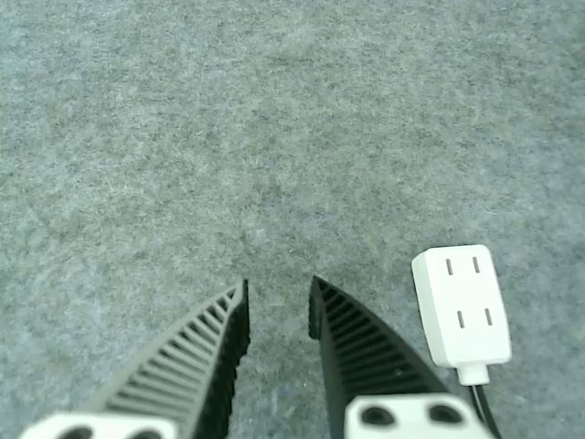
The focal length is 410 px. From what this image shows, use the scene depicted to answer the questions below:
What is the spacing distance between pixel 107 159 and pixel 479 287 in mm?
187

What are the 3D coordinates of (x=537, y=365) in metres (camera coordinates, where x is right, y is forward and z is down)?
(0.108, 0.181, 0.064)

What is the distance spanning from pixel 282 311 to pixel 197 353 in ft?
0.321

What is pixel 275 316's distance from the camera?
18.3cm

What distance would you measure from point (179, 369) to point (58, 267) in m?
0.132

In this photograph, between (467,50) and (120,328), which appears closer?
(120,328)

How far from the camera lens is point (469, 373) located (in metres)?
0.168

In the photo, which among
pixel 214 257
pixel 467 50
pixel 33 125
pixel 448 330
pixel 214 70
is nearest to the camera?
pixel 448 330

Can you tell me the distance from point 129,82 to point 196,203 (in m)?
0.089

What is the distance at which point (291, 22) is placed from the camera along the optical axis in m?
0.267

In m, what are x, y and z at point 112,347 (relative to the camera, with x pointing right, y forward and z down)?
(-0.074, 0.173, 0.054)

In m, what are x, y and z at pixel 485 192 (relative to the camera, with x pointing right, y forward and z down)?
(0.103, 0.219, -0.014)

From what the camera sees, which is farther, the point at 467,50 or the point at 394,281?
the point at 467,50

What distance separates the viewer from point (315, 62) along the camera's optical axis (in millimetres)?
252

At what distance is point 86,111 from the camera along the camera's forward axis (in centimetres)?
22.6

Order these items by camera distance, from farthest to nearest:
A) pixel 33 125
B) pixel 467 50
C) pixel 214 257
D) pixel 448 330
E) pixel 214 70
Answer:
pixel 467 50 → pixel 214 70 → pixel 33 125 → pixel 214 257 → pixel 448 330

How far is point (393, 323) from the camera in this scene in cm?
18.5

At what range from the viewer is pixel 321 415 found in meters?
0.167

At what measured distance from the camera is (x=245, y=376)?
17.2 centimetres

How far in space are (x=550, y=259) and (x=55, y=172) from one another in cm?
25.0

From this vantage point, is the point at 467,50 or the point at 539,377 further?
the point at 467,50

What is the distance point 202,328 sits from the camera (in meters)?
0.097

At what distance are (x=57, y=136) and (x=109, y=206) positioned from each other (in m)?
0.053
